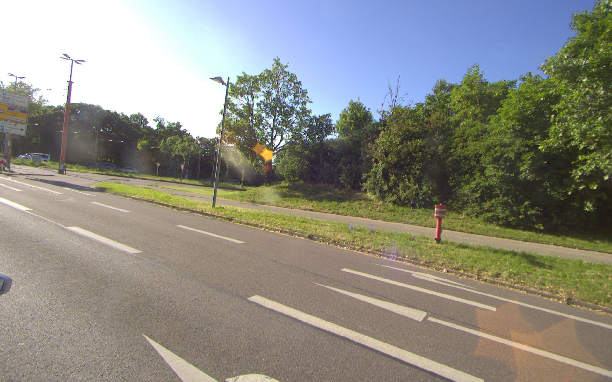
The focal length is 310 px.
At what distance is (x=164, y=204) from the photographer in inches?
623

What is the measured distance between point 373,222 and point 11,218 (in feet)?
43.3

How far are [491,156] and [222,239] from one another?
14432 mm

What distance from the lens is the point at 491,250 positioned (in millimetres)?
9939

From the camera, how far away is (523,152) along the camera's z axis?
602 inches

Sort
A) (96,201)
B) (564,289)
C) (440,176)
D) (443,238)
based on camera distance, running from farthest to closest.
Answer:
(440,176) → (96,201) → (443,238) → (564,289)

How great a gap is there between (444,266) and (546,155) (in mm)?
10578

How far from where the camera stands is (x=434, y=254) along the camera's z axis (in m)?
9.22

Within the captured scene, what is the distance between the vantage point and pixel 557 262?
28.7 feet

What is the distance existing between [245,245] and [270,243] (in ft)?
3.60

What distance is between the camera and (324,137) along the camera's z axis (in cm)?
2612

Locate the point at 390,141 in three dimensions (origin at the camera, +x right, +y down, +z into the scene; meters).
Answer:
(4.98, -3.34, 18.86)

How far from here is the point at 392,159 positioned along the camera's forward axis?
20.5m

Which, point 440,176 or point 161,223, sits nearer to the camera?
point 161,223

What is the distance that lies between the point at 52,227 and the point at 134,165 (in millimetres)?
77069

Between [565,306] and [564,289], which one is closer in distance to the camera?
[565,306]

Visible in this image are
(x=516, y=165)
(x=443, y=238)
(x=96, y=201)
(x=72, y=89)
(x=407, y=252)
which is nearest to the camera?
(x=407, y=252)

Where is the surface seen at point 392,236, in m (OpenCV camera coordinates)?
(3.04, 1.26, 11.25)

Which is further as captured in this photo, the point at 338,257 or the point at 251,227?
the point at 251,227

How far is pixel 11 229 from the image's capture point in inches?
264

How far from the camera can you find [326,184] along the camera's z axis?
2502 centimetres

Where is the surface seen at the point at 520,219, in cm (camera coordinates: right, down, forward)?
(1000, 88, 1475)

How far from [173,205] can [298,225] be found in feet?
23.4
